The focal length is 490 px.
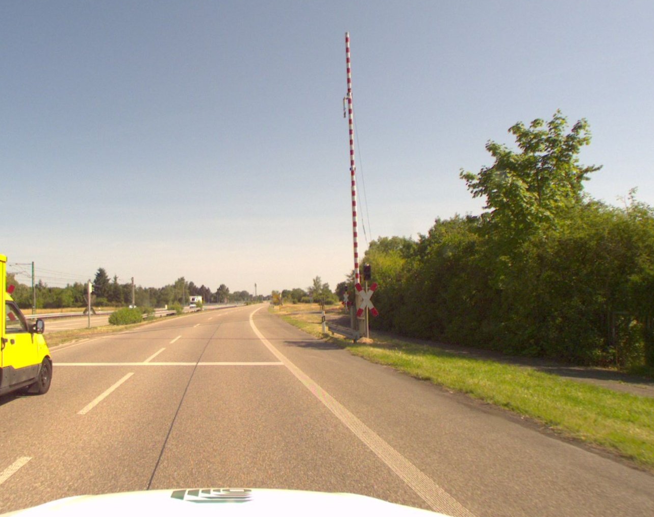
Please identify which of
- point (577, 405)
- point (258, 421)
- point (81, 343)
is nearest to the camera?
point (258, 421)

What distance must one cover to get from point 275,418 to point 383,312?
78.1 feet

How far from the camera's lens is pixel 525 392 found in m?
9.61

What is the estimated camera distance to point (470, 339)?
19936mm

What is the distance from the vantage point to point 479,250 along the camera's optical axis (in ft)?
67.2

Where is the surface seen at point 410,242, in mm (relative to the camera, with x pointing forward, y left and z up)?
(77999, -11183, 2085)

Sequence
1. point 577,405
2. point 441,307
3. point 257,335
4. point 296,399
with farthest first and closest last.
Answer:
point 441,307, point 257,335, point 577,405, point 296,399

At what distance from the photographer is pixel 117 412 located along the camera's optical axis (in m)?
6.26

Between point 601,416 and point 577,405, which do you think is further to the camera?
point 577,405

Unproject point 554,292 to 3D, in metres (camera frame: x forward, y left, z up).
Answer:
(17.03, -6.52, -1.08)

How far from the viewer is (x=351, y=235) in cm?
2035

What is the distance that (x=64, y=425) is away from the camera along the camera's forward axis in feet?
17.9

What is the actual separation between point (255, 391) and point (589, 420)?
4587mm

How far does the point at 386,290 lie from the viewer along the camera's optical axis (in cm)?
3075

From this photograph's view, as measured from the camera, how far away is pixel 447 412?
285 inches

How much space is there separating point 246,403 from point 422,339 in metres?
17.5

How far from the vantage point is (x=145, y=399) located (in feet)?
23.5

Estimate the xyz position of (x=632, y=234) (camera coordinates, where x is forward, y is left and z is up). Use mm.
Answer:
(16036, -7934, 546)

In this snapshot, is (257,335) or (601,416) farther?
(257,335)

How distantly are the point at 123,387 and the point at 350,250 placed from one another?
13092 mm

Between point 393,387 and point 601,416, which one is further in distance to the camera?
point 393,387

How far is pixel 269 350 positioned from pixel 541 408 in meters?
8.97

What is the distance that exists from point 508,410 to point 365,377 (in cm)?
334
